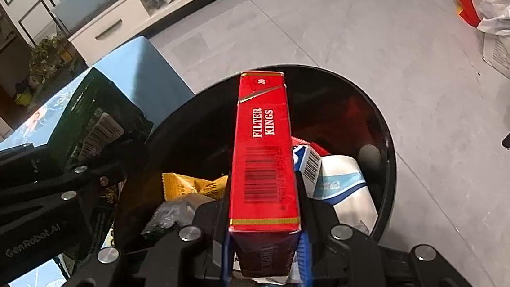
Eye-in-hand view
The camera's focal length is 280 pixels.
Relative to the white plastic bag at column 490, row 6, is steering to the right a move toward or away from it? Toward.
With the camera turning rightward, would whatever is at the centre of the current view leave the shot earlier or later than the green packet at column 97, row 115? Later.
